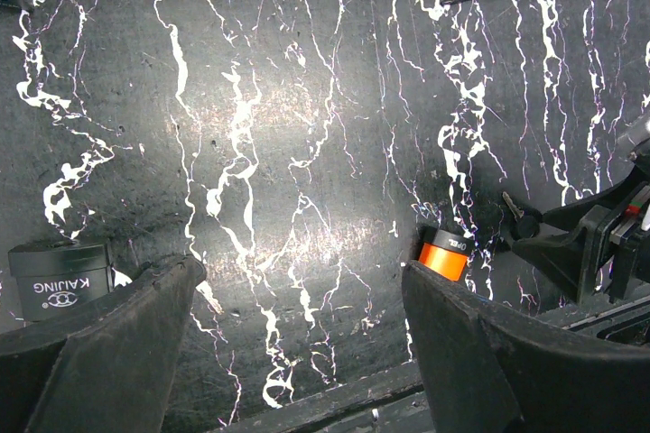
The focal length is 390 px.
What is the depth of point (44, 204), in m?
0.263
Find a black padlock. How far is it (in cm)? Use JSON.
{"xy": [60, 270], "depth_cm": 24.6}
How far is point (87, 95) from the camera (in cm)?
26.3
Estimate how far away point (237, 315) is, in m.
0.314
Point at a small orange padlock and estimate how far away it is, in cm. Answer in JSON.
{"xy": [446, 250], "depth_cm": 34.4}
